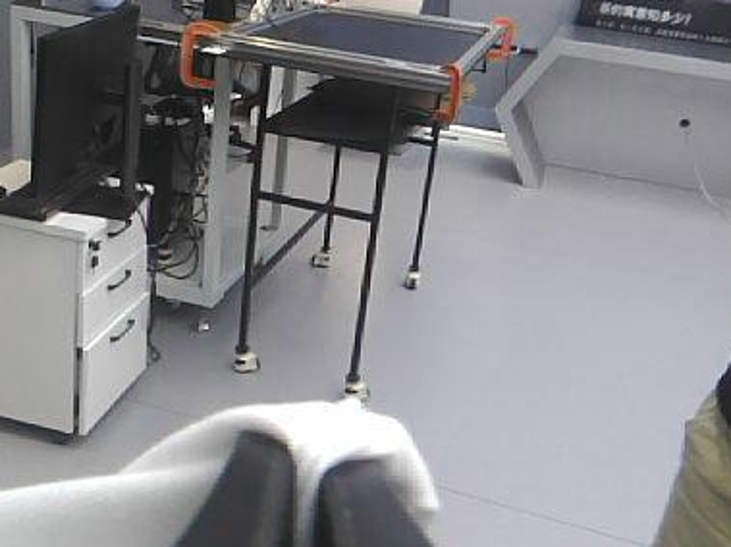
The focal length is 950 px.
Query: What depth would a depth sensor at the camera report for point column 645, row 276 in m?
Result: 4.60
Query: What's the spatial distance between point column 0, row 351 and point column 155, row 357 in m?
Result: 0.65
Query: 4 meters — is point column 0, row 351 closer than that to the camera?
Result: yes
Query: How far away from the viewer does point column 155, row 357 sit in m?
Result: 3.09
Query: how far point column 587, row 259 from point column 139, row 74
Use m.
Result: 2.81
